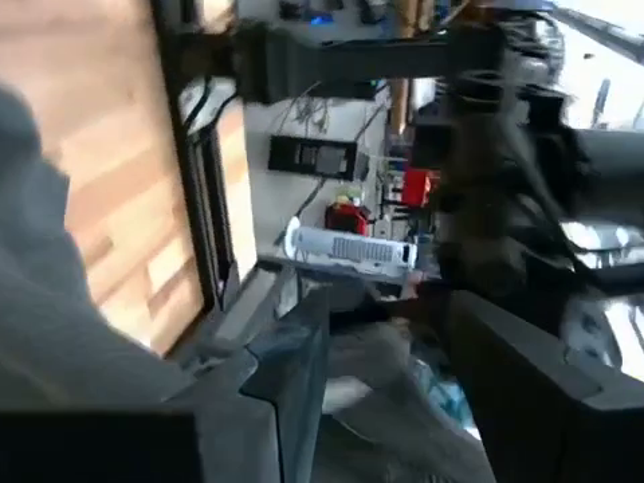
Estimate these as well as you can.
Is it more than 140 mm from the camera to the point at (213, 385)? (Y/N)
N.

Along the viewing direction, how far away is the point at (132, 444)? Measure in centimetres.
3.4 cm.

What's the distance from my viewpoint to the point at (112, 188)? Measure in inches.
18.3 in.

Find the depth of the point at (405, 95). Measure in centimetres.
214.0 cm.

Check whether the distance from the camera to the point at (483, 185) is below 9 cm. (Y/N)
N.

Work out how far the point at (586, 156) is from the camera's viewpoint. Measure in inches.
8.9 in.

